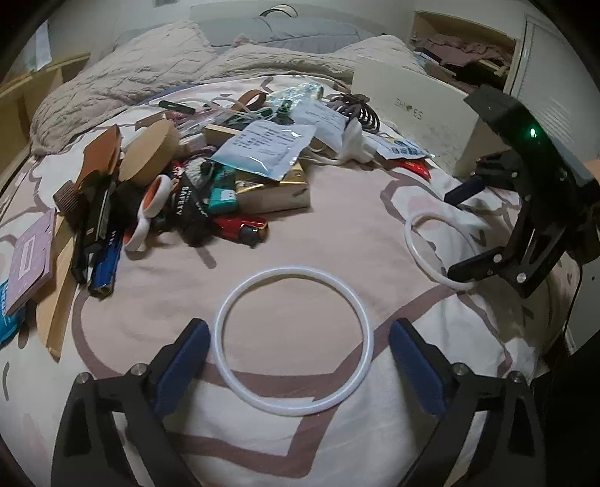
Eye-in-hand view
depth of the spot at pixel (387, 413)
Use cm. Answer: 8.4
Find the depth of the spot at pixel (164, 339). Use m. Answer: 0.100
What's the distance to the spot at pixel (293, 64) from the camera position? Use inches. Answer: 16.3
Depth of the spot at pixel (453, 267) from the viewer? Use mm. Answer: 134
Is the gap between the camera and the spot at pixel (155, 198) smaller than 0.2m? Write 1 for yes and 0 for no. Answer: 1
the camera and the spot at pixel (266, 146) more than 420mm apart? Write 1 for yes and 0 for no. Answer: 0
